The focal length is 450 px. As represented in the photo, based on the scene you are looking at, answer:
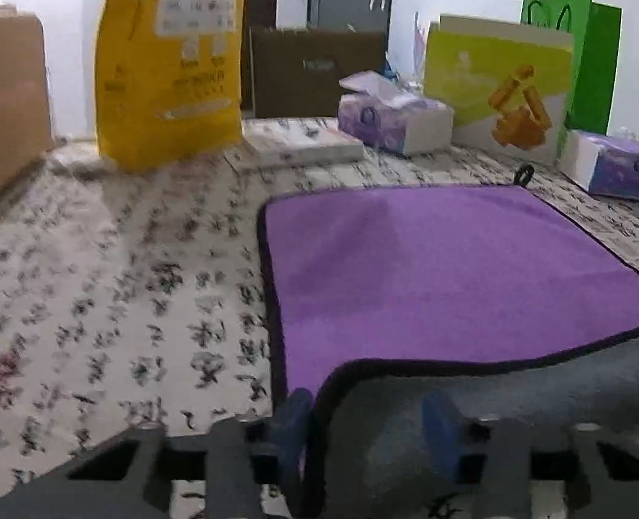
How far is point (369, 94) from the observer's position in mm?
569

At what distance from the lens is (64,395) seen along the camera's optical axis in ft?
0.650

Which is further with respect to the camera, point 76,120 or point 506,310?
point 76,120

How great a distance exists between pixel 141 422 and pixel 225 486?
138mm

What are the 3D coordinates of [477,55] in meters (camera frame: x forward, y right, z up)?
(0.558, 0.213, 0.290)

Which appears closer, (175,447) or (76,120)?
(175,447)

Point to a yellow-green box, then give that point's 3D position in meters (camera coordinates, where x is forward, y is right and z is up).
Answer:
(499, 85), at (0.560, 0.243, 0.247)

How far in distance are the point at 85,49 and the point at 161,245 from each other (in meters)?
2.743

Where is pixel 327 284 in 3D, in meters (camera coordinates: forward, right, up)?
(0.284, 0.005, -0.015)

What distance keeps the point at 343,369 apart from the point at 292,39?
1234mm

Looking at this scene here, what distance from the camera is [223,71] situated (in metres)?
0.531

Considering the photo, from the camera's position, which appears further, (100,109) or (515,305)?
(100,109)

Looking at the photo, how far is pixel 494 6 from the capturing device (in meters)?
1.493

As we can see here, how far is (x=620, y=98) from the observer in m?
0.910

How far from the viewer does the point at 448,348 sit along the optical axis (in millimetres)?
229

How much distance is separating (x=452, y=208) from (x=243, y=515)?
371mm

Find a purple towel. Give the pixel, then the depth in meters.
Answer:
[433, 272], 0.298 meters

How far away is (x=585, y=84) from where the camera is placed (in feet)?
1.845

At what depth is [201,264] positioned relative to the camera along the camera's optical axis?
31.3cm

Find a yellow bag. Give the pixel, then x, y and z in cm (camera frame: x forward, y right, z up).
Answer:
[168,42], at (45.0, -17.6, 24.6)
